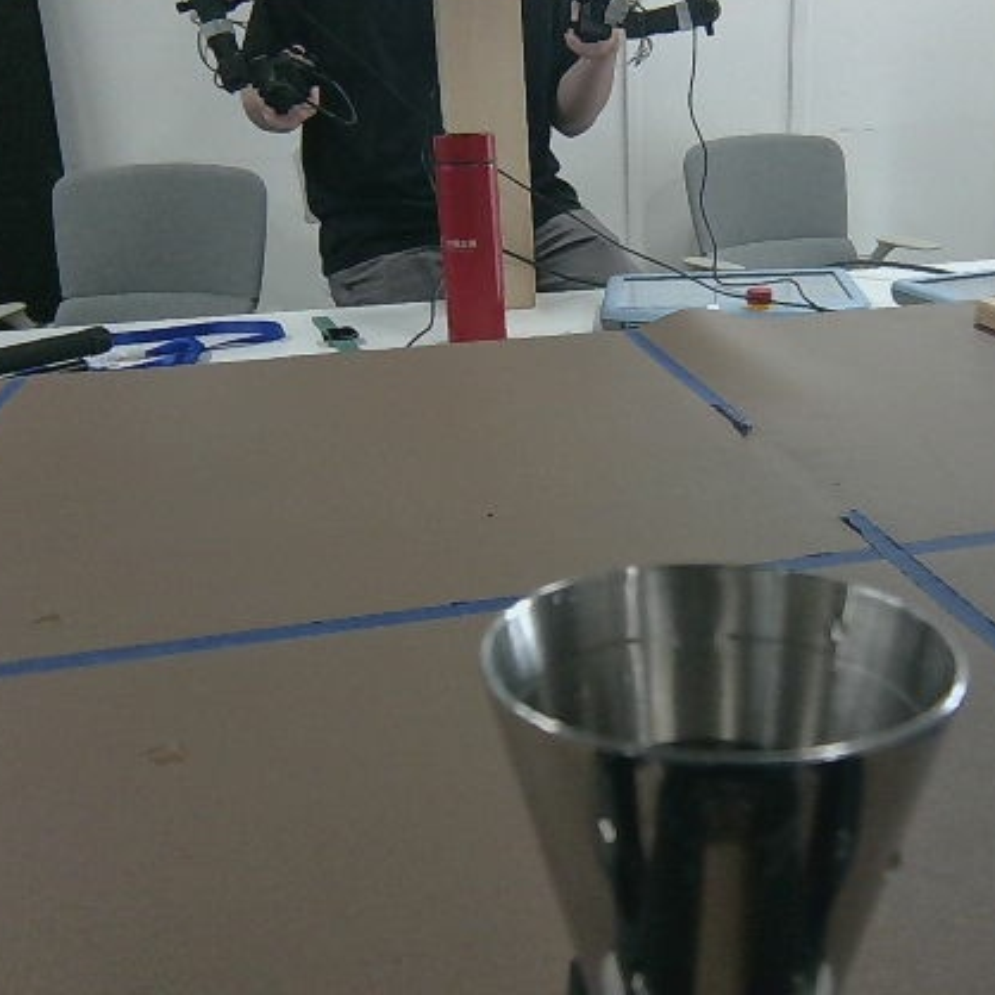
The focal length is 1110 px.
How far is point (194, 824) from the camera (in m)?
0.28
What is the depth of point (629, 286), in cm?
134.6
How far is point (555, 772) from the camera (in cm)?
14.6
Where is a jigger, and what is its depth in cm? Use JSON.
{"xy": [720, 731], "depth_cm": 18.2}
